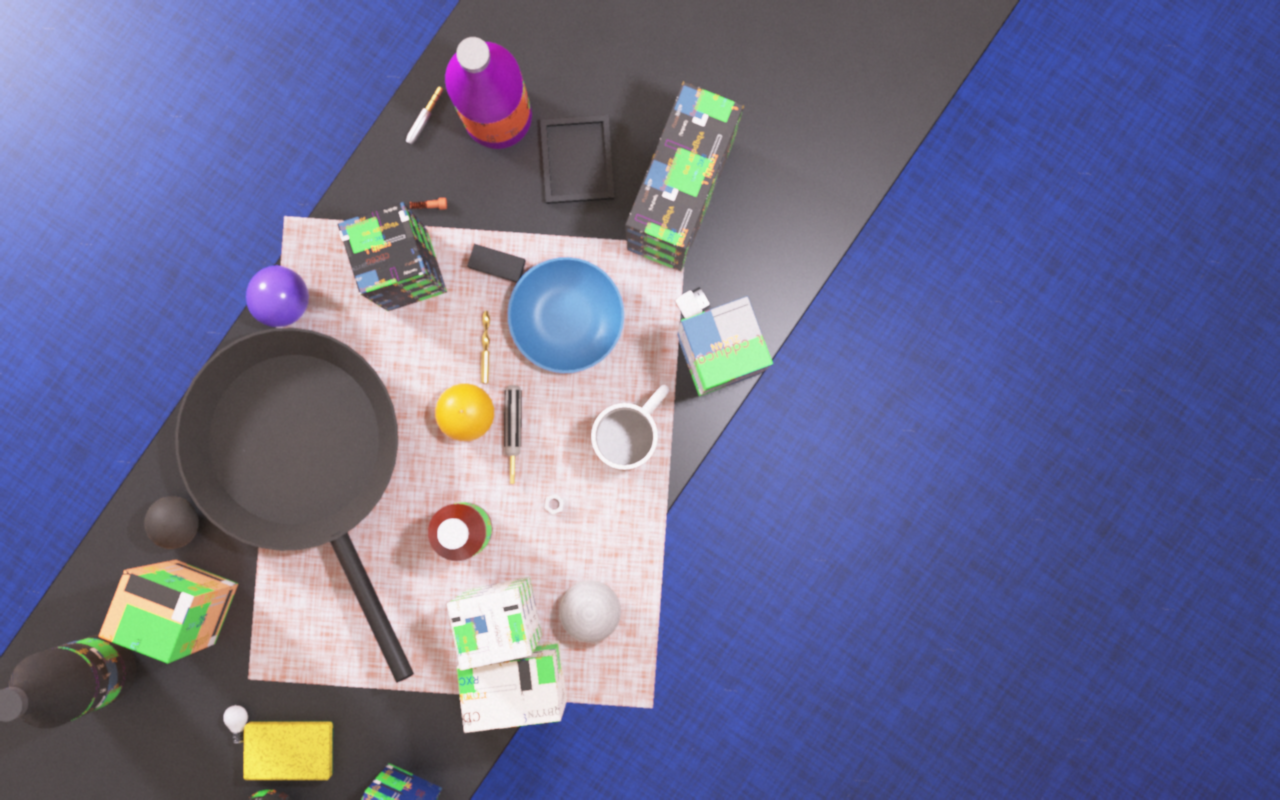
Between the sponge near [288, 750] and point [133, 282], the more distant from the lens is point [133, 282].
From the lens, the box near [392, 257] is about 5.9 feet away.
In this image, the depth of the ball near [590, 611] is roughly 6.3 feet.
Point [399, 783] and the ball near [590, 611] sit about 0.9 feet from each other.
